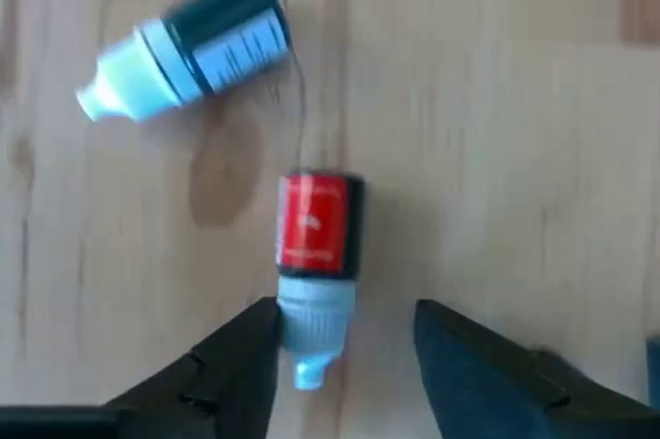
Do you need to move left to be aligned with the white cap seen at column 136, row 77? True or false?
True
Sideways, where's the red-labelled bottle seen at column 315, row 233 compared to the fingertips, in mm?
left by 10
